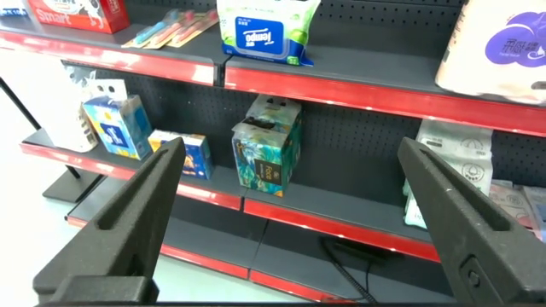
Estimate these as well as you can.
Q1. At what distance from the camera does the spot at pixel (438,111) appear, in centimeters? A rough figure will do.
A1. ~44 cm

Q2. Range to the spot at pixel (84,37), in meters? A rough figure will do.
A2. ~0.59 m

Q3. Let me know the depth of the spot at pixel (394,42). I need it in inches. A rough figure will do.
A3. ~23 in

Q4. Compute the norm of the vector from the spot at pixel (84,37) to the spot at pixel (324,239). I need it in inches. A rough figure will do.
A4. ~36 in

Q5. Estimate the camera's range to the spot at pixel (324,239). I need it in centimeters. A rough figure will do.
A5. ~102 cm

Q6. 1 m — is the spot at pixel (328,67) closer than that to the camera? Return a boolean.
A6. true

